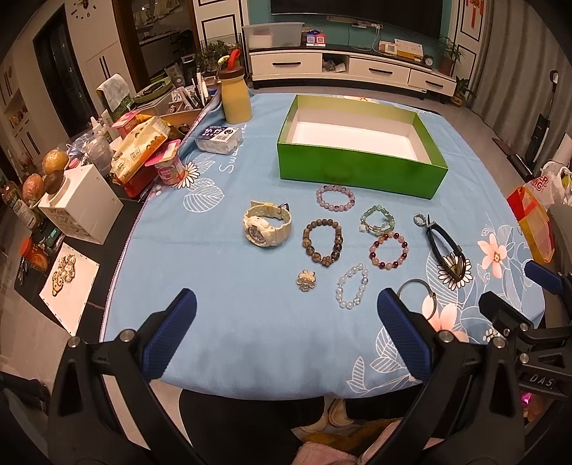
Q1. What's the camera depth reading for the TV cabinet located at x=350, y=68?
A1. Roughly 1.483 metres.

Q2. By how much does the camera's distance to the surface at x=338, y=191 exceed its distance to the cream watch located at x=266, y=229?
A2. The surface at x=338, y=191 is farther by 0.079 metres.

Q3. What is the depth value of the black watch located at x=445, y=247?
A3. Estimated at 0.274 metres.

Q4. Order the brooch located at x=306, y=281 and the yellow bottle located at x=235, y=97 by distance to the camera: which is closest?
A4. The brooch, I think.

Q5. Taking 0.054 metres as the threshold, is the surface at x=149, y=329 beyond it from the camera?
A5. Yes.

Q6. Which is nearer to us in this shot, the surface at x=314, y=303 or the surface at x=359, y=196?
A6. Should be the surface at x=314, y=303.

